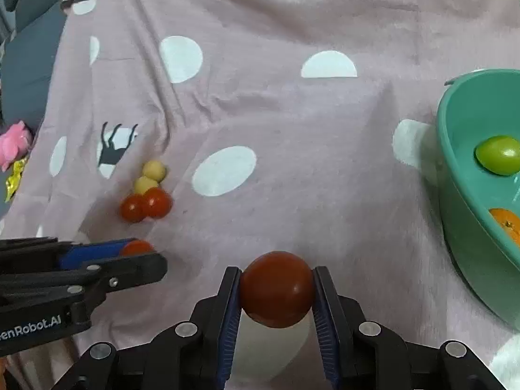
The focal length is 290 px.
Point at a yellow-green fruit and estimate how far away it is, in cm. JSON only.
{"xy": [155, 171], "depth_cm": 29.5}
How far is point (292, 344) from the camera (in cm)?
13.0
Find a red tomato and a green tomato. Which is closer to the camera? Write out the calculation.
Red tomato: at (158, 203), depth ≈ 25.8 cm
Green tomato: at (502, 154), depth ≈ 17.9 cm
Depths: 17.9 < 25.8
Answer: green tomato
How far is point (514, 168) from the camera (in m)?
0.177
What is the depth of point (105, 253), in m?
0.159
